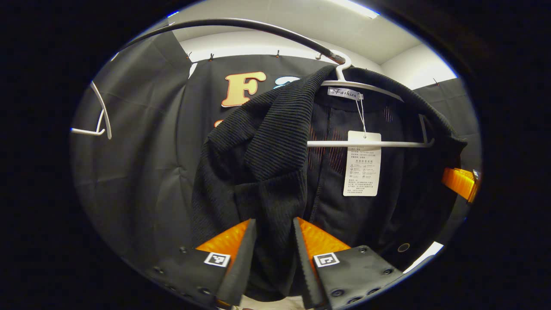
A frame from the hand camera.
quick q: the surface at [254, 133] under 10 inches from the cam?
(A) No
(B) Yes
B
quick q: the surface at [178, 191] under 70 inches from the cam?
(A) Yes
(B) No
A
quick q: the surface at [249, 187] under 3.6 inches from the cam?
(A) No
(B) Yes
A
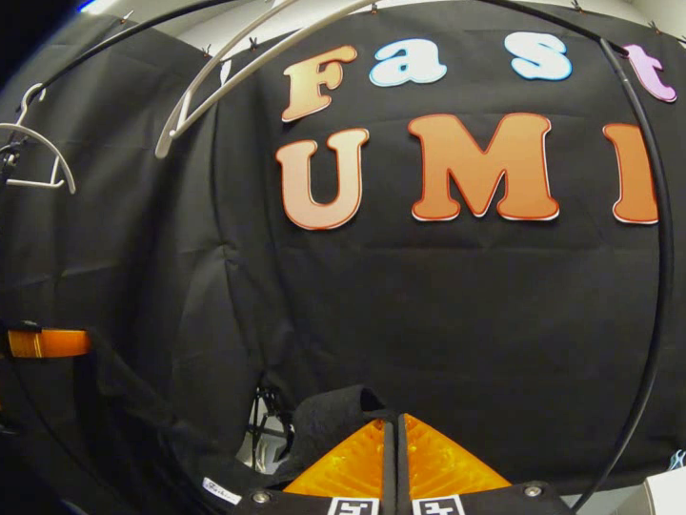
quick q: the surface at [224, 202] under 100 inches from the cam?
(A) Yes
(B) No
A
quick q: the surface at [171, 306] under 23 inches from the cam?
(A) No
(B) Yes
A
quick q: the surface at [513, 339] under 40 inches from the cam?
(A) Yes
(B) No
A
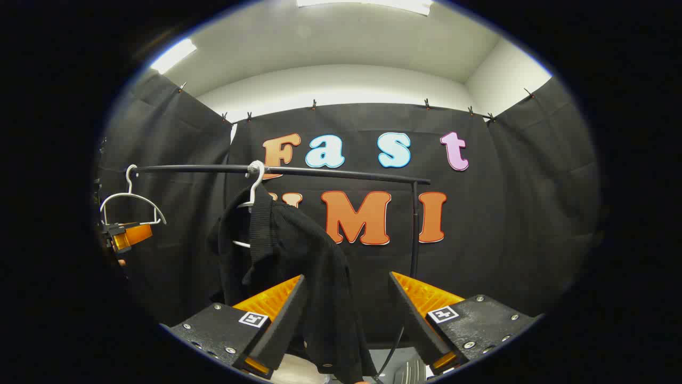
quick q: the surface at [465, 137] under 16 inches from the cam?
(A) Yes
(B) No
B
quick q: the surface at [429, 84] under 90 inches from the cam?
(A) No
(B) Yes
B
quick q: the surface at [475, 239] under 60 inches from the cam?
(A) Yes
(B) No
A
